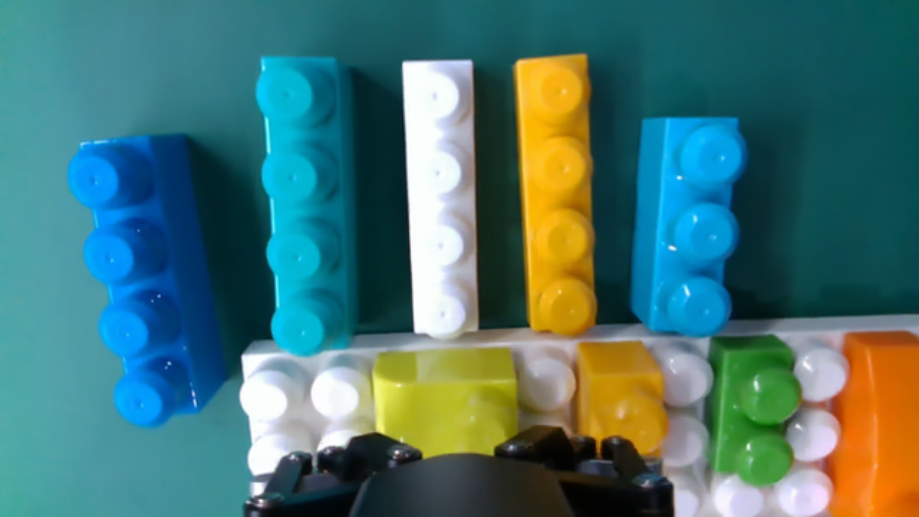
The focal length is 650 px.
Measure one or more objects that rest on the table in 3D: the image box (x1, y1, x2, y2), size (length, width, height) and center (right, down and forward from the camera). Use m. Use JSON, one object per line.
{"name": "light blue toy block", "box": [257, 57, 358, 355], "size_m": [0.118, 0.031, 0.065], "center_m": [-0.063, -0.025, 0.290]}
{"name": "light blue toy block", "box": [630, 118, 747, 336], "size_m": [0.090, 0.031, 0.060], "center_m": [0.099, -0.017, 0.295]}
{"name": "light blue toy block", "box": [69, 135, 225, 427], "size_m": [0.121, 0.029, 0.061], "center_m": [-0.136, 0.008, 0.298]}

